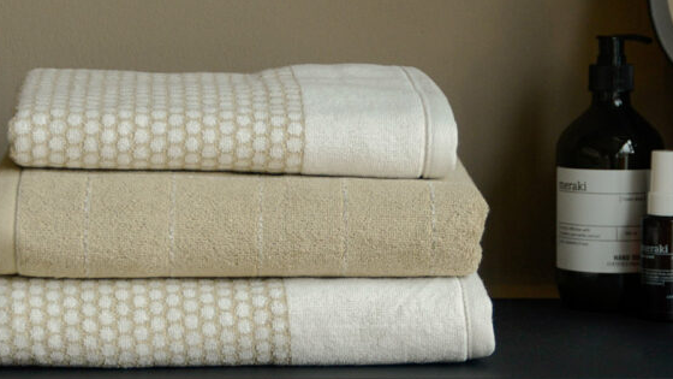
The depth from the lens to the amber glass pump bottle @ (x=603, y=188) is 122.7 cm.
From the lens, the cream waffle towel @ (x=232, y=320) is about 108.1 cm away.
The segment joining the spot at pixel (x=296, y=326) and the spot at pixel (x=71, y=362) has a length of 14.3 cm.
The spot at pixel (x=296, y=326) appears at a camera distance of 108.6 cm.
